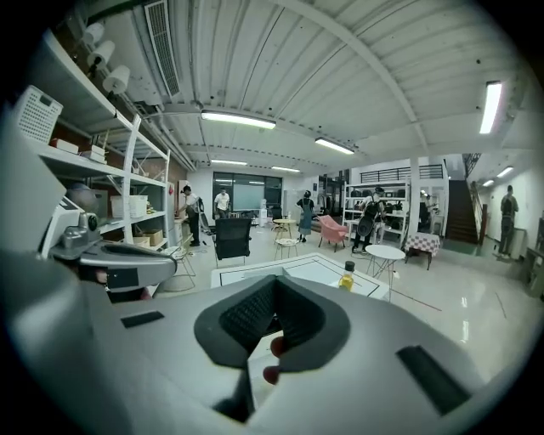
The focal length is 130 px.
Is the camera more than 3 m away from the point at <343, 155>? Reply YES or NO.
=> YES.
What depth does the camera see the point at <323, 153> at?
=> 3.81 m.
The point at <185, 107> nearer to the lens than the point at <228, 129>? Reply YES or NO.
=> YES.
Find the distance between the point at <175, 140> and the camera.
=> 2.34 m.
I want to know how far the point at <259, 95> is from the camera.
=> 1.63 m.
What's the distance from my viewpoint to the point at <233, 147>?
=> 3.70 m.
